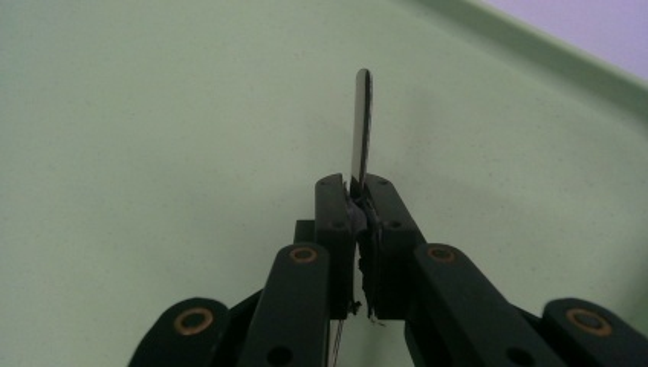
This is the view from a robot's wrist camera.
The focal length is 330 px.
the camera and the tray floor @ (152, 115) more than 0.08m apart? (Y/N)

Y

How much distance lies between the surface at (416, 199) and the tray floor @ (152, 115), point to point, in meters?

0.124m

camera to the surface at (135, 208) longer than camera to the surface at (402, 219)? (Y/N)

Y

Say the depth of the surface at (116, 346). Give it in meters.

0.136m

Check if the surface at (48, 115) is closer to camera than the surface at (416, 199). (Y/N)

N

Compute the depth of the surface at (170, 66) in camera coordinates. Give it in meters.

0.157m

